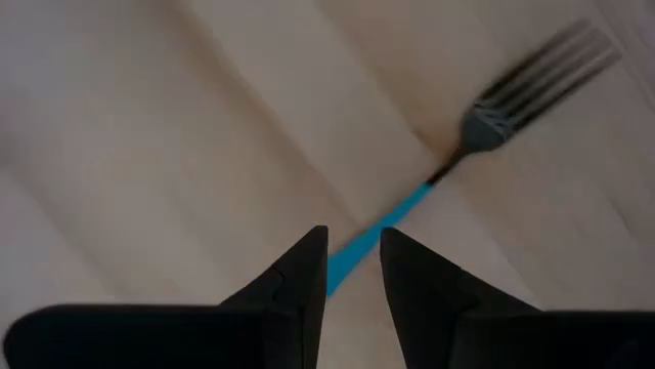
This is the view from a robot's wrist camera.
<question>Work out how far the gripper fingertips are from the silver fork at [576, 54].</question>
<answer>The fingertips are 12.0cm from the silver fork at [576, 54].</answer>
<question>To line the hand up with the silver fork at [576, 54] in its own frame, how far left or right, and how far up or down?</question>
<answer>The in-plane displacement from the gripper axis to the silver fork at [576, 54] amounts to 9.1cm to the right and 6.1cm up.</answer>
